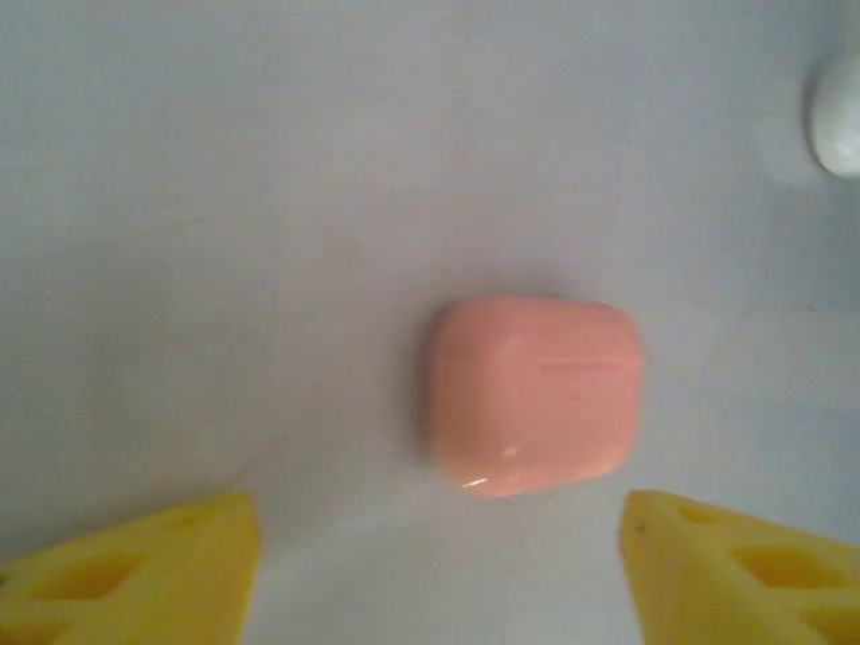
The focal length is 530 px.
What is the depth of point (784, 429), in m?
0.225
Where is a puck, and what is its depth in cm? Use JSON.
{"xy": [840, 113], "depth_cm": 21.7}
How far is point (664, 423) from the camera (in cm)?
17.5
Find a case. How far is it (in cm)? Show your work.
Position in the image: (534, 394)
Edges: (527, 491), (536, 298)
Size in pixels = √((536 − 527)² + (491 − 298)²) = 193 px
Real size ≈ 4.3 cm
Distance from the camera = focal length × real size ÷ size in pixels = 530 × 4.3 ÷ 193 = 11.8 cm
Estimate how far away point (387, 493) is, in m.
0.116
